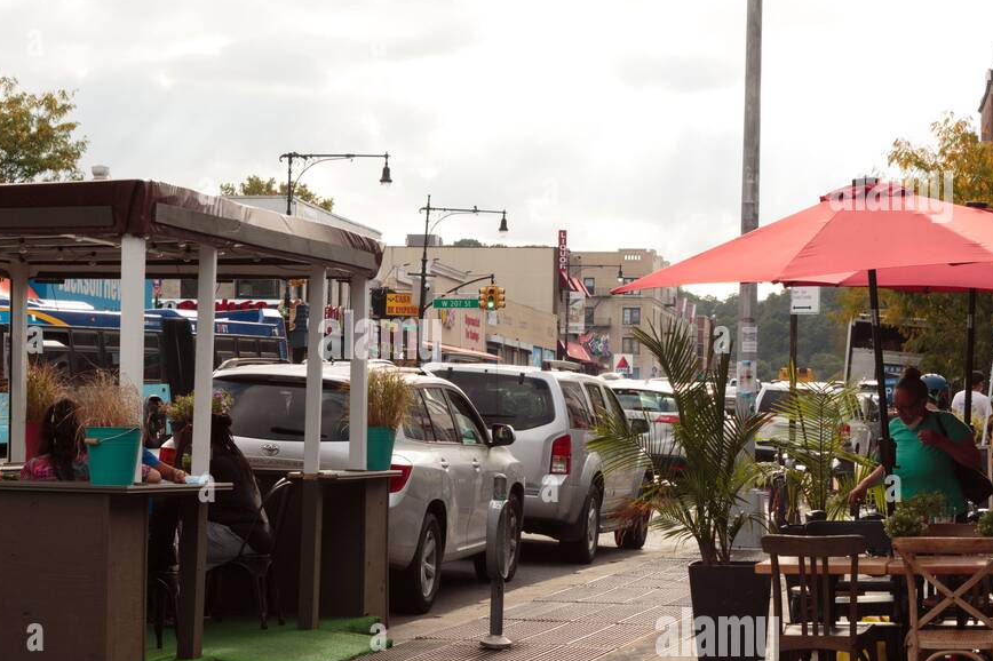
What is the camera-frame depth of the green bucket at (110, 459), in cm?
879.7
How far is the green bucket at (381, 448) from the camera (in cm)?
1214.1
